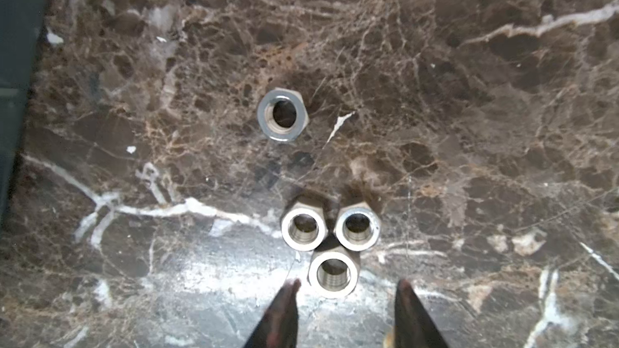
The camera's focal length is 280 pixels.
> Toward which side of the picture must the hex nut at (303, 223) be pushed to come into line with the gripper?
Right
> Which direction in the image should the silver nut at (281, 105) move to be in line with the gripper? Say right or left.
Right
> To reach the silver nut at (281, 105) in this image, which way should the hex nut at (303, 223) go vertically?
Up
